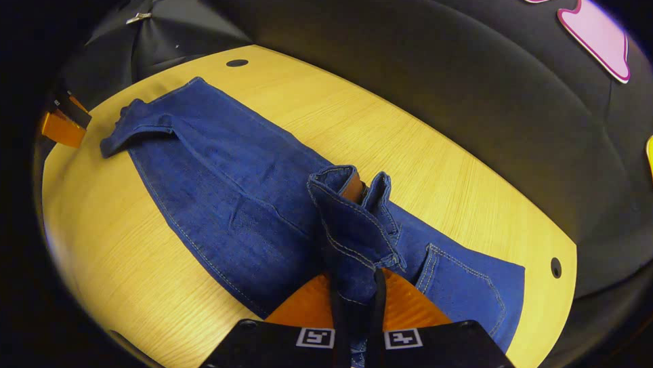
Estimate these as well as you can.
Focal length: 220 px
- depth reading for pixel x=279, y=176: 23 centimeters
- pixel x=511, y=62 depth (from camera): 17 centimeters
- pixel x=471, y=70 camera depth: 23 centimeters
